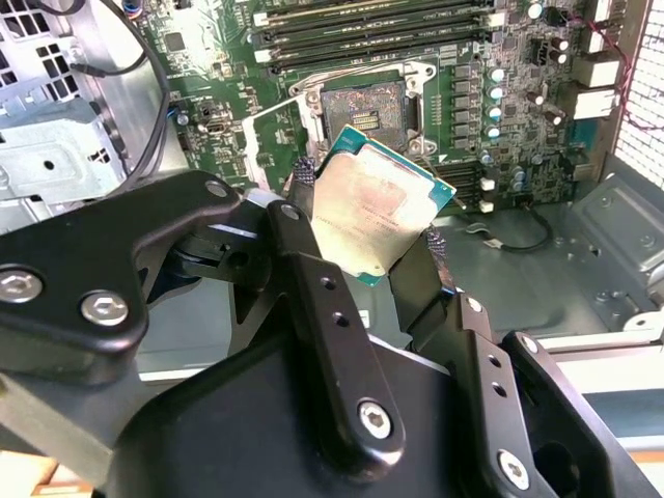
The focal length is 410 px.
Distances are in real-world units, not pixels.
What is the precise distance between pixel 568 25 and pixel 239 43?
0.696 feet

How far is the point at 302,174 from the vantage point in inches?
5.30

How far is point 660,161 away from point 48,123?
346 millimetres

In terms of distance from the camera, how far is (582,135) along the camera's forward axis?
0.977 feet

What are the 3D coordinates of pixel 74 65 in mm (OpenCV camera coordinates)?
(-182, -129, 290)

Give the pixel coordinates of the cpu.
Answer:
(379,202)

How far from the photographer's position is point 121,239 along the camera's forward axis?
0.076 metres

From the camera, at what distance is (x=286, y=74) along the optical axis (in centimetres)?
28.5

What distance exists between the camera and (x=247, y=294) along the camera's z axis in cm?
11.2

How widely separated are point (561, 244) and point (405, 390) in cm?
26.6

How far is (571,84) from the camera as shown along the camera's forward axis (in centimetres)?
27.6

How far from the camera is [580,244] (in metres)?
0.277

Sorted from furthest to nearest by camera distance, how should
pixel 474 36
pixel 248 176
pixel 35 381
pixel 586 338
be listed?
pixel 248 176, pixel 474 36, pixel 586 338, pixel 35 381

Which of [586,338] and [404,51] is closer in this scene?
[586,338]

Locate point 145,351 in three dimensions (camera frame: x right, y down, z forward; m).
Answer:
(-0.119, 0.067, 0.265)

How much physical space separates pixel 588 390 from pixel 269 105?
0.910 feet

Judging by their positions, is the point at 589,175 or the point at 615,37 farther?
the point at 589,175

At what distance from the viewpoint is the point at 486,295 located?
271 mm
